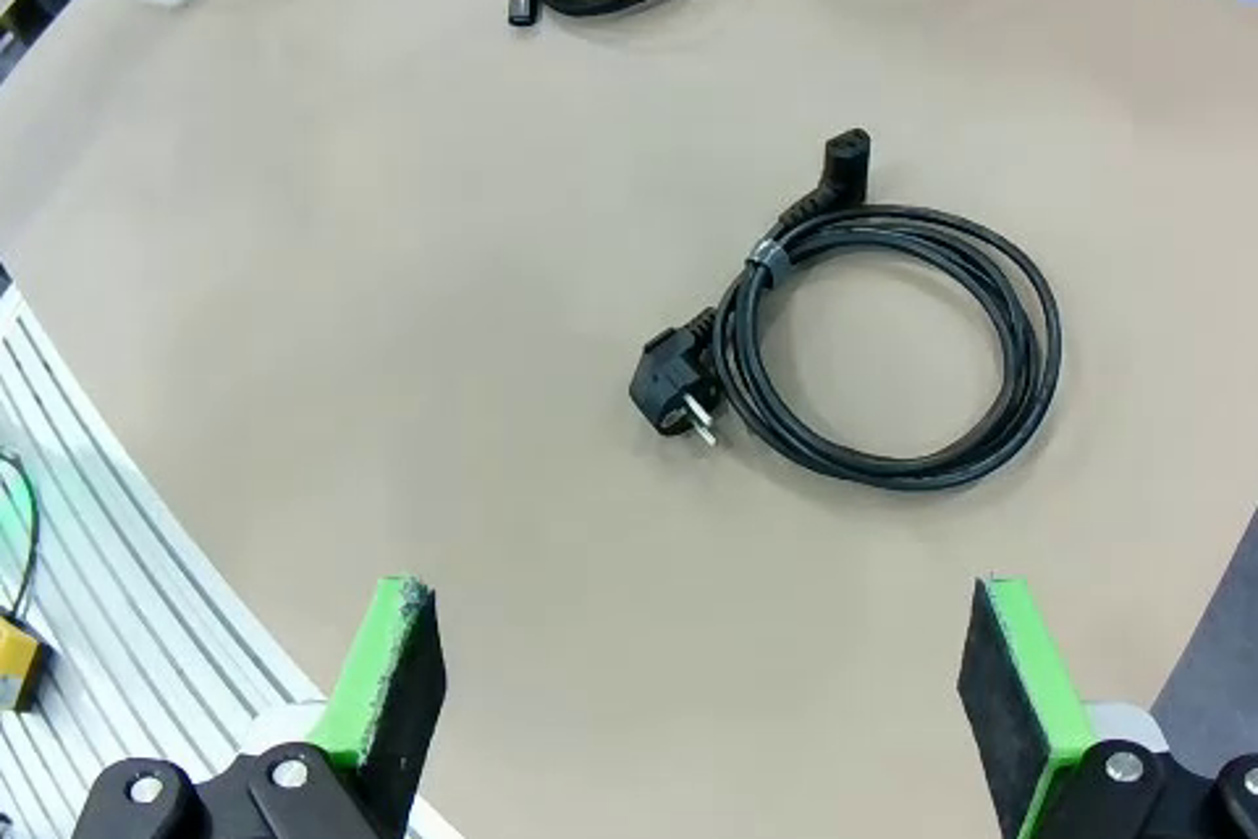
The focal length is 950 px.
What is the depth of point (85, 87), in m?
0.783
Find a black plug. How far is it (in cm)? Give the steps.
Position in the image: (674, 386)
Endpoints: (632, 376), (714, 376)
Apparent span = 714 - 632 = 82 px
Physical span ≈ 3.7 cm
Depth = focal length × physical span / apparent span = 950 × 3.7 / 82 = 42.9 cm
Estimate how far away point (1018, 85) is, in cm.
47.9
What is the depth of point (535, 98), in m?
0.574
